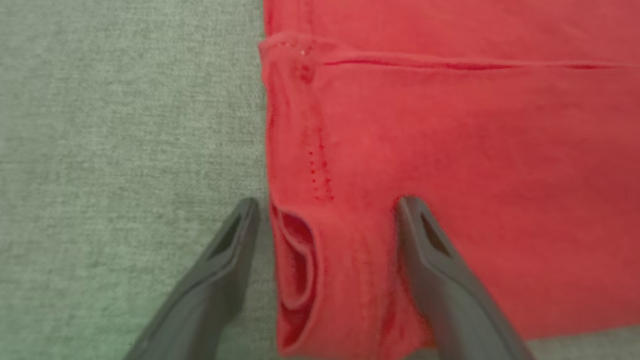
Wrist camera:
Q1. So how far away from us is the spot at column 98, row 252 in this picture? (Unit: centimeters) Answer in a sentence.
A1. The image puts the spot at column 98, row 252 at a depth of 9.1 cm.

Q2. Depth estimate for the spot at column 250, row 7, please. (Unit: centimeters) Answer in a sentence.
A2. In camera coordinates, the spot at column 250, row 7 has a depth of 13.6 cm.

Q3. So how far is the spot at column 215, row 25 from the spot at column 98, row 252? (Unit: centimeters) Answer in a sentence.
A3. In the real scene, the spot at column 215, row 25 and the spot at column 98, row 252 are separated by 8.4 cm, point to point.

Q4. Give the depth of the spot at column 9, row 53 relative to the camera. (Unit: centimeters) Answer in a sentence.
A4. The spot at column 9, row 53 lies at roughly 11.9 cm from the camera.

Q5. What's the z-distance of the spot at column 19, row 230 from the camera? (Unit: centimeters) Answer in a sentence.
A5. Looking through the camera, the spot at column 19, row 230 is about 9.2 cm away.

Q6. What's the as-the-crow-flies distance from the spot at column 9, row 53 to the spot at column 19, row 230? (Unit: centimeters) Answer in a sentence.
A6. Between the spot at column 9, row 53 and the spot at column 19, row 230, the distance is 6.5 cm.

